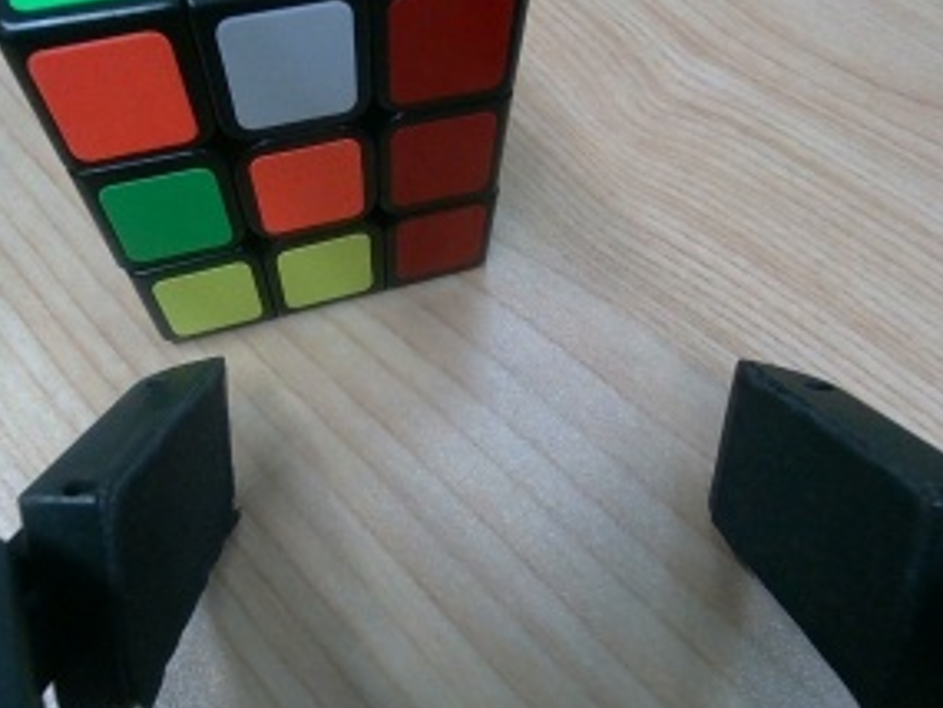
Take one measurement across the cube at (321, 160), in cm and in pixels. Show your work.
True size ≈ 5.1 cm
Opposite edges: (64, 160), (501, 160)
Size in pixels = 501 - 64 = 437 px
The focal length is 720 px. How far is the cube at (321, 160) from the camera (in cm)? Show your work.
Distance = focal length * true size / size in pixels = 720 * 5.1 / 437 = 8.4 cm
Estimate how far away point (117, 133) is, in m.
0.072
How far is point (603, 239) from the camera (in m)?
0.126
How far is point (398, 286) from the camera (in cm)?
12.1
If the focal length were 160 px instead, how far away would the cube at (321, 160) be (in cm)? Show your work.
Distance = focal length * true size / size in pixels = 160 * 5.1 / 437 = 1.9 cm
